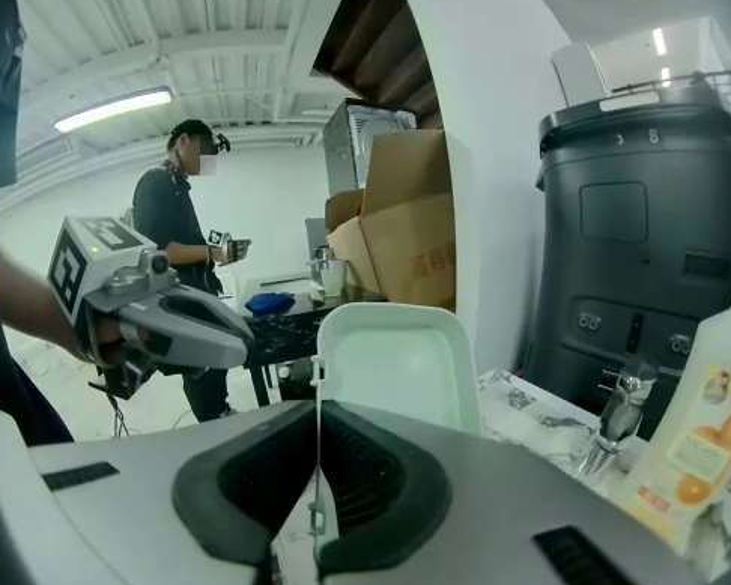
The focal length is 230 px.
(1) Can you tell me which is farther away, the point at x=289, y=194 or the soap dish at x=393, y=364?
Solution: point at x=289, y=194
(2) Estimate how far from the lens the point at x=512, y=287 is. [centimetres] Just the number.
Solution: 76.8
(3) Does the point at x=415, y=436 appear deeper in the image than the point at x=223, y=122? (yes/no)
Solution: no
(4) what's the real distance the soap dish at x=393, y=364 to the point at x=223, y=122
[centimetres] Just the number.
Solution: 353.6
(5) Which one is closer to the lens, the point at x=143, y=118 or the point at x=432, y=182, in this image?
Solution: point at x=432, y=182
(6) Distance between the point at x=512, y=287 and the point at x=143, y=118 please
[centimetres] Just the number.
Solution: 366.6
